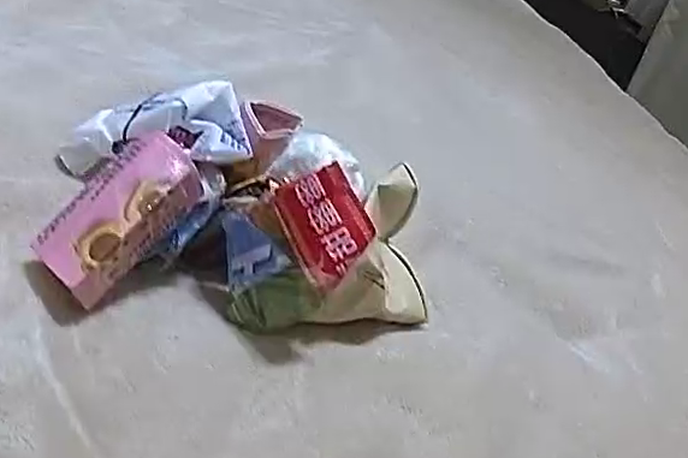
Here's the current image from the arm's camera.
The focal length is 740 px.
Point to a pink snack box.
(117, 224)

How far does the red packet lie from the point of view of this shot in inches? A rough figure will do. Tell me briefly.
It's roughly 11 in from the lens.

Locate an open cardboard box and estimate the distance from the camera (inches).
There isn't an open cardboard box in this view.

